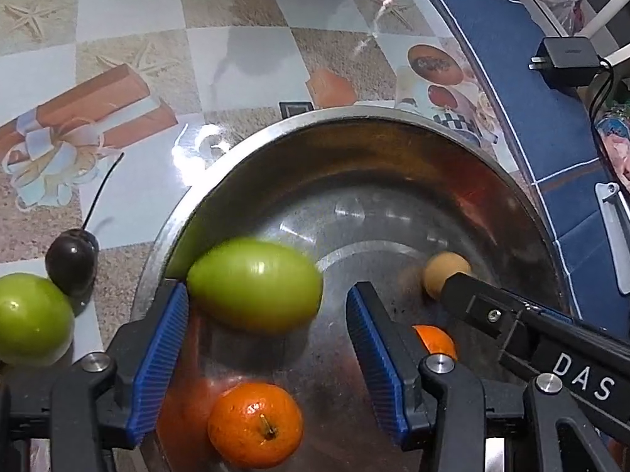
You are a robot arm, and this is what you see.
If the steel bowl at (495, 179) gets towed away from the middle of the image, which side goes first, left or right?
[A] left
[B] right
B

Would pushing the blurred green fruit at (255, 293) toward the small tan fruit at (445, 271) send it rightward in this image?
[A] no
[B] yes
B

If a sideways scanning beam hits the small tan fruit at (445, 271) after the blurred green fruit at (255, 293), is it travelling toward the right or left?
[A] right
[B] left
A

